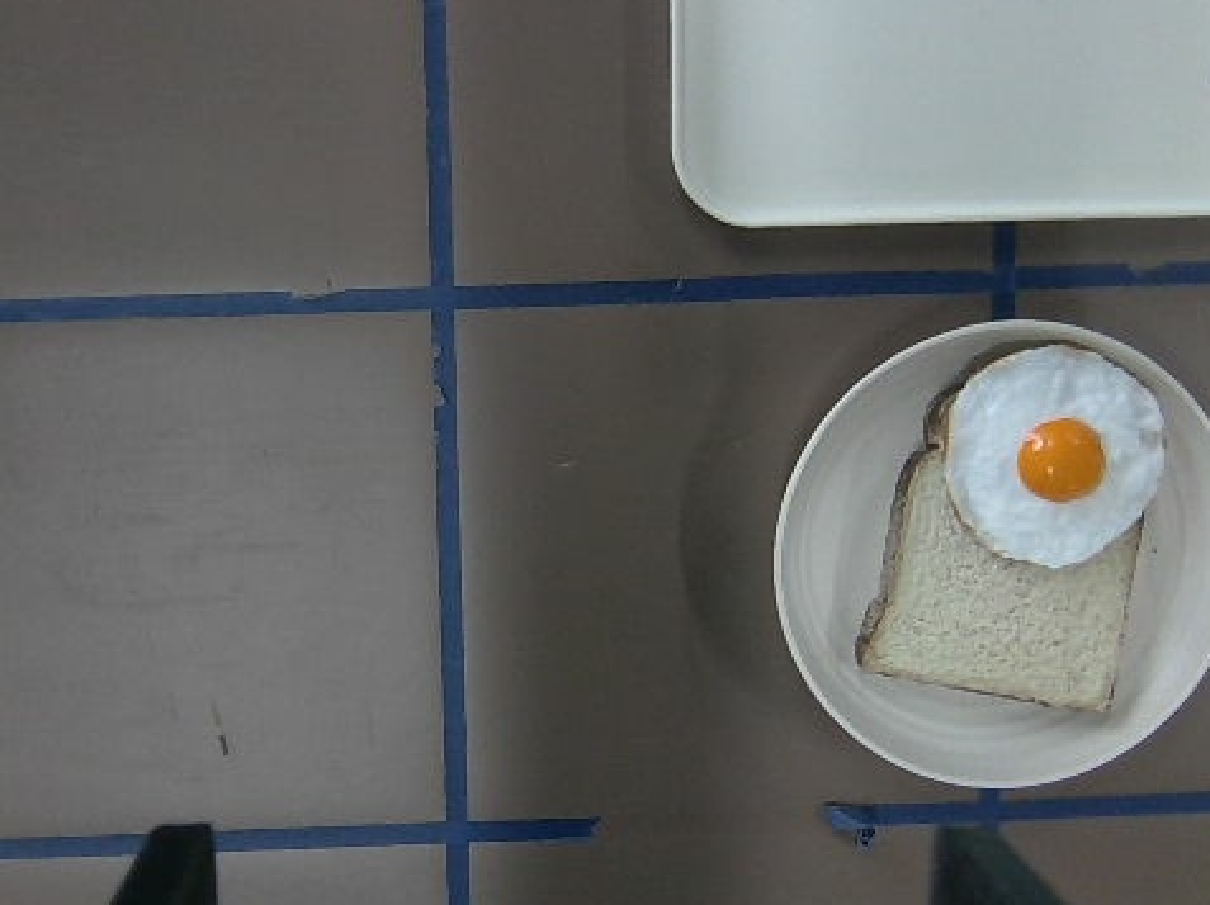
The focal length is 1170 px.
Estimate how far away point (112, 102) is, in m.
0.496
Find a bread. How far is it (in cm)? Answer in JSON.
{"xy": [965, 617], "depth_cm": 50.4}
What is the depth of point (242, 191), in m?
0.500
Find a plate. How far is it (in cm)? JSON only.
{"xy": [965, 738], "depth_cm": 51.8}
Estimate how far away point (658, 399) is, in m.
0.512
